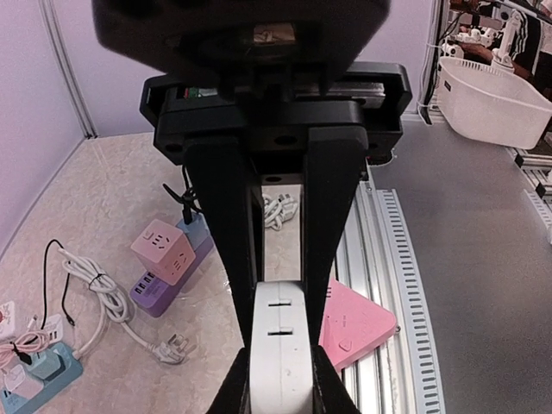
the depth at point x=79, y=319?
39 cm
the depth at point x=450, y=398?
29 cm
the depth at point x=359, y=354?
32 cm
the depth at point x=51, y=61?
64 cm
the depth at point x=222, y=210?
10 cm
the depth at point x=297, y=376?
7 cm
